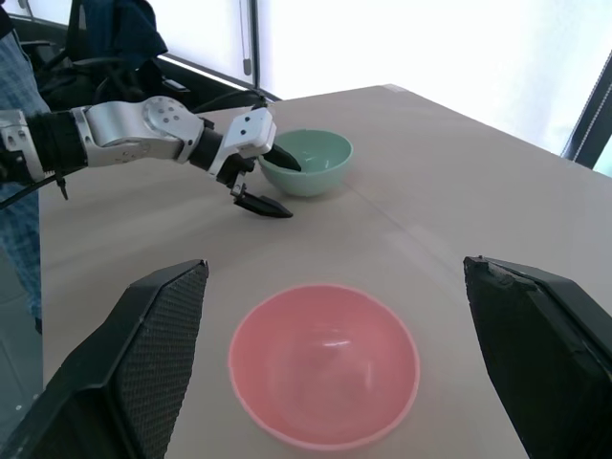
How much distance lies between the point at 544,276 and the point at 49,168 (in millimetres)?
408

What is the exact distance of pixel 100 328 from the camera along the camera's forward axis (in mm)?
66

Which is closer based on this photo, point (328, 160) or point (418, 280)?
point (418, 280)

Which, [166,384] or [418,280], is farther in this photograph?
[418,280]

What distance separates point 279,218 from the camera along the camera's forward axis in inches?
18.19

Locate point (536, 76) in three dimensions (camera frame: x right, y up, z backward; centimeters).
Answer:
(51.9, 33.4, -81.5)

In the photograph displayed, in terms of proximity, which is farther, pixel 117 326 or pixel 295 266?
pixel 295 266

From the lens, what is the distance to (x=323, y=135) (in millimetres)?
560

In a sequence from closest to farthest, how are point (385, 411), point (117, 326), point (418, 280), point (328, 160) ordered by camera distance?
point (117, 326)
point (385, 411)
point (418, 280)
point (328, 160)

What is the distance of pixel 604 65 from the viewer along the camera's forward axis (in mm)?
733

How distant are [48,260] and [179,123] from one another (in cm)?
19.7

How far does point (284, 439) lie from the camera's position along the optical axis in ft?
0.800

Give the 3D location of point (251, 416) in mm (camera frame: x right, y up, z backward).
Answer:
(-32, -125, -249)

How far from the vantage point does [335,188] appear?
0.520m

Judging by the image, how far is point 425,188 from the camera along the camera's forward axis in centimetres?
53.2

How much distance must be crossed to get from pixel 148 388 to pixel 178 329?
0.63 inches

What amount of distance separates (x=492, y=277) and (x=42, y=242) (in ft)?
1.505

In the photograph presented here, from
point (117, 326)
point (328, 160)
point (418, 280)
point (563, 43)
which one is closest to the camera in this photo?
point (117, 326)

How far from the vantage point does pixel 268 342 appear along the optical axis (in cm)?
30.8

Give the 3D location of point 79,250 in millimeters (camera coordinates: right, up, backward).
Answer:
(-237, -22, -401)

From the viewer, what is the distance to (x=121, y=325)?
6.6 cm

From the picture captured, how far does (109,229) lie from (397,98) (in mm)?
642

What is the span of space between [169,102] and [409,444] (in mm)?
382
